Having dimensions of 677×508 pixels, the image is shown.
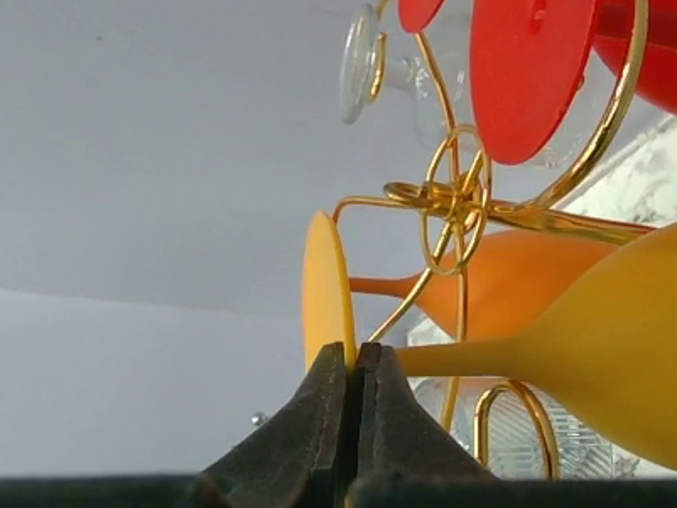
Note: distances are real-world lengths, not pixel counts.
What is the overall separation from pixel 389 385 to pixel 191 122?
588 mm

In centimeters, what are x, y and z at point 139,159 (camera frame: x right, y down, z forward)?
(-21.0, -10.0, 72.2)

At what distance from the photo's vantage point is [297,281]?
0.99m

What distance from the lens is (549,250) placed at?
0.35 m

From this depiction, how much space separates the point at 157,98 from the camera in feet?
2.08

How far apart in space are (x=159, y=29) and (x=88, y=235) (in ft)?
1.29

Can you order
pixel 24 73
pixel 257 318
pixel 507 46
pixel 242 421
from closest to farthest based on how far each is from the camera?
pixel 507 46, pixel 24 73, pixel 242 421, pixel 257 318

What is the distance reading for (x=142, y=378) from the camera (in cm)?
101.8

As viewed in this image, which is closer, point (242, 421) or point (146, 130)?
point (146, 130)

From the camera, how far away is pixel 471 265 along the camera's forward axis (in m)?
0.35

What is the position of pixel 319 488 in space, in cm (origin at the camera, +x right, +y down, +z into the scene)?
(-0.2, 2.6, 7.3)

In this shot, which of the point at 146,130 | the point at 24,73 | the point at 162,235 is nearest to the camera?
the point at 24,73

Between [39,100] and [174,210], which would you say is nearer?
[39,100]

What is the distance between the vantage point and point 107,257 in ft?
3.03

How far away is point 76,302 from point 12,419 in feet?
0.62

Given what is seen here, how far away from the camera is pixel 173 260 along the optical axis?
0.94 metres

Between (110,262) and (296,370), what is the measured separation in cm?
33.9

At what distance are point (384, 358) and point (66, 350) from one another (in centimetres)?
97.2

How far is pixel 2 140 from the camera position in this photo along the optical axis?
27.42 inches

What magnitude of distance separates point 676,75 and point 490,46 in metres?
0.11

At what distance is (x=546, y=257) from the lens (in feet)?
1.14

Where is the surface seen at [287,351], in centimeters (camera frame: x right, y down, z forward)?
(-8.2, 16.2, 110.1)
